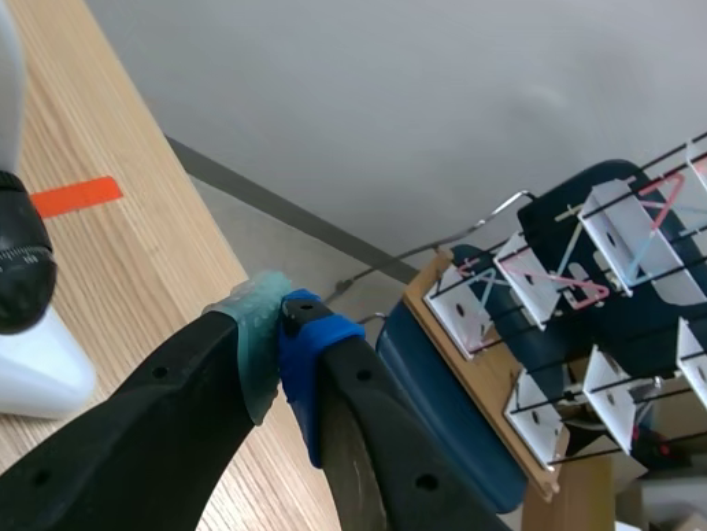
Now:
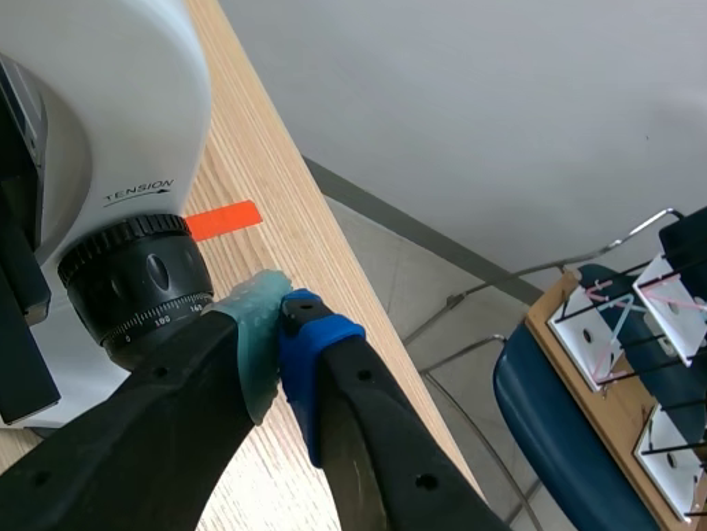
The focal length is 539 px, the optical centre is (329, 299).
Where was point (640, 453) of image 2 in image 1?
[509, 413]
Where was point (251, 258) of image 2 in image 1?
[112, 232]
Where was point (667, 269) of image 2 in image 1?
[522, 244]
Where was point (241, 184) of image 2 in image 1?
[100, 160]
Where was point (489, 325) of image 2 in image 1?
[372, 305]
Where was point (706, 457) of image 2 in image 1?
[568, 414]
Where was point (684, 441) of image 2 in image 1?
[545, 398]
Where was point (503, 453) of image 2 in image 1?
hidden
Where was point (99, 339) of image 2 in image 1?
out of view
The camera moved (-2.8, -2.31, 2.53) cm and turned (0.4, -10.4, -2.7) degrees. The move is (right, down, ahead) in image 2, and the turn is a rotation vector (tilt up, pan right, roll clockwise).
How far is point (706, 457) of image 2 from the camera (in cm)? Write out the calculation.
In image 1: (568, 414)
Lens distortion: too large to triangulate
Estimated depth ≈ 107.4 cm
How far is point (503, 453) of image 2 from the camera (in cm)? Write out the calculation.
In image 1: hidden, so can't triangulate
Estimated depth ≈ 145.9 cm
